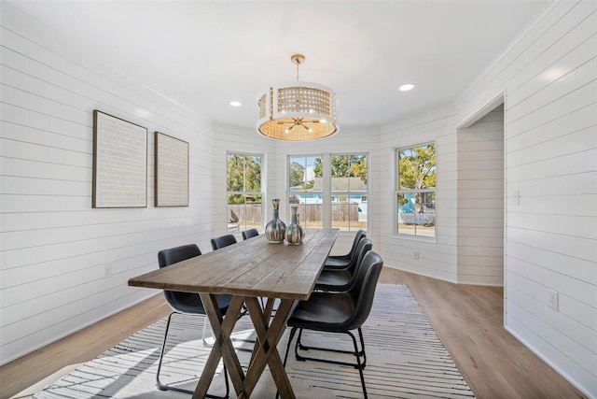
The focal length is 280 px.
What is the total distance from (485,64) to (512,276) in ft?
6.59

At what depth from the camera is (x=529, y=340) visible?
214cm

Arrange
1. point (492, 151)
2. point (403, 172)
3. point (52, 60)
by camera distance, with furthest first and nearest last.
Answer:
1. point (403, 172)
2. point (492, 151)
3. point (52, 60)

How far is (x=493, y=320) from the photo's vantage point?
264 centimetres

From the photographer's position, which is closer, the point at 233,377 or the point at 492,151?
the point at 233,377

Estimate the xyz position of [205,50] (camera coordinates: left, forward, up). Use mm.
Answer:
(829, 2484, 1324)

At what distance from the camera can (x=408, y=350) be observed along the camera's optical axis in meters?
2.12

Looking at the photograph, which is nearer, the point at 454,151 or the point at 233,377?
the point at 233,377

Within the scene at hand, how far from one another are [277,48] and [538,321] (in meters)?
2.97

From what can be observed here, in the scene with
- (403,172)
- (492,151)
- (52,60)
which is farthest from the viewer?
(403,172)

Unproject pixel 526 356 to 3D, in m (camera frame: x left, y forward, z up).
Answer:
(-1.67, 2.03, -1.14)

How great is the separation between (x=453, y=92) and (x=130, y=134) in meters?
3.80

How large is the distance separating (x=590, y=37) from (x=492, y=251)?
2.75 m

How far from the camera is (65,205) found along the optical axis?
2322mm

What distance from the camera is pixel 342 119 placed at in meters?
4.55

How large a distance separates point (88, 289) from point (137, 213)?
87 centimetres

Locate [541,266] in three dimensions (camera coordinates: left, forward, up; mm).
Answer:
(-1754, 2008, -485)

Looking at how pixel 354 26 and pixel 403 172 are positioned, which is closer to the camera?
pixel 354 26

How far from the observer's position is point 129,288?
3.04 metres

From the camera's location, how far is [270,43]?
235cm

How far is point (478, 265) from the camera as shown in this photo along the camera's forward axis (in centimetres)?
370

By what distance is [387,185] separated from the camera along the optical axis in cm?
483

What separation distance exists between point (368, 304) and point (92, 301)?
2556mm
